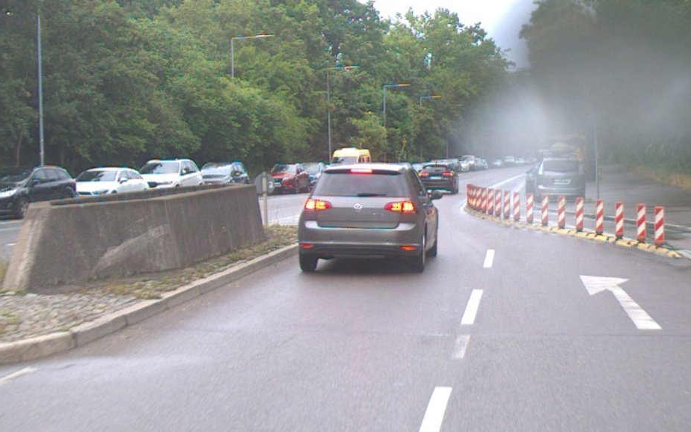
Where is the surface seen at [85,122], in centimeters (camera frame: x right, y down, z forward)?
(-1045, -361, 5024)

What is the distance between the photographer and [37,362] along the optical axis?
9.88 metres

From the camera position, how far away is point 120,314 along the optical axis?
1177 cm

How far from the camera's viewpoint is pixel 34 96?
1842 inches

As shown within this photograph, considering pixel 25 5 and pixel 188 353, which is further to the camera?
pixel 25 5

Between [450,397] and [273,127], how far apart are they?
203 ft

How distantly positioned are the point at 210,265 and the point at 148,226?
57.3 inches

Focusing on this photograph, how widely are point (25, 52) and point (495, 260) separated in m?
31.1

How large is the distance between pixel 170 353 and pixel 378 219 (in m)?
5.52

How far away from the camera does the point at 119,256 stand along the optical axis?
46.5ft

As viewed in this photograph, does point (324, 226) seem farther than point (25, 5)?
No

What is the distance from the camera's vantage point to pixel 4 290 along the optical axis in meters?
12.7

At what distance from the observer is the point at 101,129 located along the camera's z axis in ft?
167

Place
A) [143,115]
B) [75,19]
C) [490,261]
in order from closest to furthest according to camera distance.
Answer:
[490,261] → [75,19] → [143,115]

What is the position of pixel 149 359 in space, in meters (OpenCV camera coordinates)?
(-1.55, 1.09, 9.93)

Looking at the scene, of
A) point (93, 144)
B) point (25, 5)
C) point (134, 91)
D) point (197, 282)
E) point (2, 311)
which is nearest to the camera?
point (2, 311)

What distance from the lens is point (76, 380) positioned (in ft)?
29.6

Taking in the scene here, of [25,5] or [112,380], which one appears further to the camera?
[25,5]

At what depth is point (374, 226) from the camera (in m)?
15.4

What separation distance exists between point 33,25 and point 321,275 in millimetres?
32491

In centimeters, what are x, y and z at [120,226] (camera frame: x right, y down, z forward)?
(-257, 10, 1430)

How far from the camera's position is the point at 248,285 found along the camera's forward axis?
15449 mm

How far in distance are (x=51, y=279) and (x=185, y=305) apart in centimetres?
141
